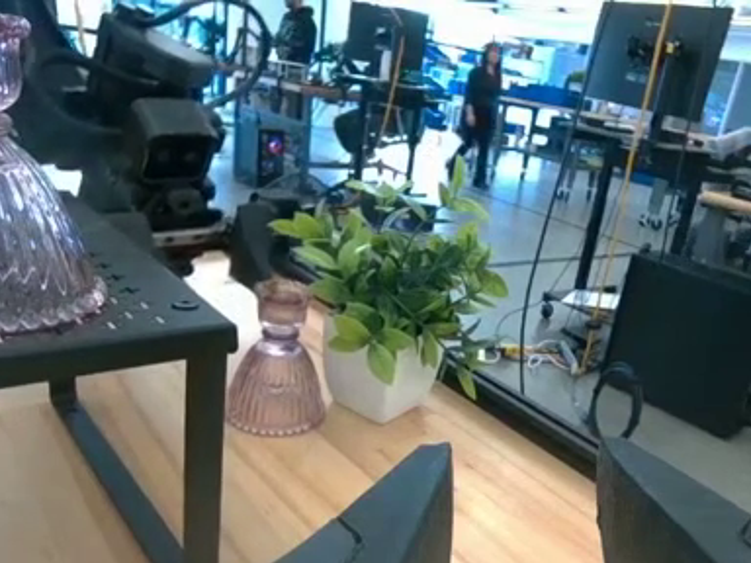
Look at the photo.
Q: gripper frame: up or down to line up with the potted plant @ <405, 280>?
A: down
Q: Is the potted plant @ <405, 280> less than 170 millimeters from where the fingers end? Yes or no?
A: no
